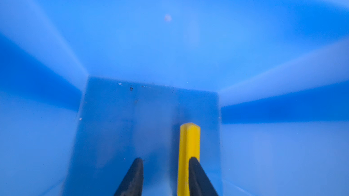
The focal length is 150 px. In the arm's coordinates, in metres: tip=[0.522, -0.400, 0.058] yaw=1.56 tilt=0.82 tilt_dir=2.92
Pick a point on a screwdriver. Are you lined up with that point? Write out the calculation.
Screwdriver: at (189, 141)
Going straight down, the gripper lands at: (155, 157)
Offset right in the image ≈ 0.023 m
Offset up in the image ≈ 0.012 m
Image right, in the arm's axes = (cos(yaw), sin(yaw)) = (cos(1.56), sin(1.56)) = (0.011, 1.000)
Image up, in the arm's axes = (-sin(yaw), cos(yaw)) = (-1.000, 0.011)
Move = offset right × image right + offset up × image up = 0.023 × (0.011, 1.000) + 0.012 × (-1.000, 0.011) = (-0.012, 0.023) m
New position = tip + move = (0.522, -0.400) + (-0.012, 0.023) = (0.510, -0.377) m
Length of the move = √((-0.012)² + 0.023²) = 0.026 m
Lined up (within 0.02 m)? 0.026 ≥ 0.02, so no
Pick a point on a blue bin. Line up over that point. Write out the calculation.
Blue bin: at (164, 10)
Going straight down, the gripper lands at: (155, 157)
Offset right in the image ≈ -0.014 m, ignoring height (the point only appears right of the landing spot because of the viewpoint)
Offset up in the image ≈ 0.059 m
Image right, in the arm's axes = (cos(yaw), sin(yaw)) = (cos(1.56), sin(1.56)) = (0.011, 1.000)
Image up, in the arm's axes = (-sin(yaw), cos(yaw)) = (-1.000, 0.011)
Move = offset right × image right + offset up × image up = -0.014 × (0.011, 1.000) + 0.059 × (-1.000, 0.011) = (-0.059, -0.013) m
New position = tip + move = (0.522, -0.400) + (-0.059, -0.013) = (0.463, -0.413) m
Length of the move = √((-0.059)² + (-0.013)²) = 0.060 m
Already lined up (within 0.02 m)? 0.060 ≥ 0.02, so no
